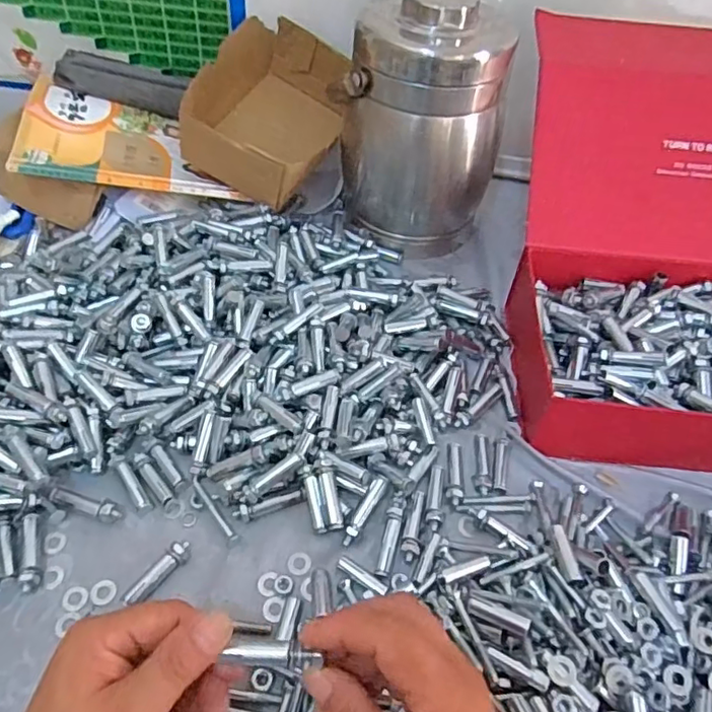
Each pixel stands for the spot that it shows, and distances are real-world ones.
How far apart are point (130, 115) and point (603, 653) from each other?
0.70 metres

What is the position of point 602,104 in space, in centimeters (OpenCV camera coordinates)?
(22.8, -23.2, 54.9)

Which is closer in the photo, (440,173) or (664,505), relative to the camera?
(664,505)

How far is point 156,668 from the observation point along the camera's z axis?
27.8 centimetres

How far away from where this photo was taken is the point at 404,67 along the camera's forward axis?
535mm

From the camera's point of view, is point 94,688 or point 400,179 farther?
point 400,179

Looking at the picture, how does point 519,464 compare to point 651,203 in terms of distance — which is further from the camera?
point 651,203

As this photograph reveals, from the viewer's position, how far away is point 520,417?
20.24 inches

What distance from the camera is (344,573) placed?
1.354 ft

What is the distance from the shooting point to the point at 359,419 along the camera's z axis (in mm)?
469

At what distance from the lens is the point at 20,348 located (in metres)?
0.48

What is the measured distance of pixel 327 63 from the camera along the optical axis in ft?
2.28

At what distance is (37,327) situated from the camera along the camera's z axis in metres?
0.50

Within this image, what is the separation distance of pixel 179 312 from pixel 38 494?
18.3 centimetres

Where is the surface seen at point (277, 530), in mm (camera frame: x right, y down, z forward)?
(-57, 128, 434)

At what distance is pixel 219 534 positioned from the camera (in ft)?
1.42

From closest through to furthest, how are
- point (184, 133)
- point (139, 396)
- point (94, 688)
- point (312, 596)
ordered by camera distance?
point (94, 688)
point (312, 596)
point (139, 396)
point (184, 133)

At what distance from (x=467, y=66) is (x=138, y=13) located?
42.9 cm

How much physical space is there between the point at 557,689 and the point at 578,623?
0.141 feet

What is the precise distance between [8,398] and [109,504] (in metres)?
0.12

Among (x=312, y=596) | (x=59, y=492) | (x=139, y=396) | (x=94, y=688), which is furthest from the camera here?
(x=139, y=396)

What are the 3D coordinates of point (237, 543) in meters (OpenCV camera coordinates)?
(-0.085, 0.134, 0.426)

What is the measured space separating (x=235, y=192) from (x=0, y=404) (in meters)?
0.33
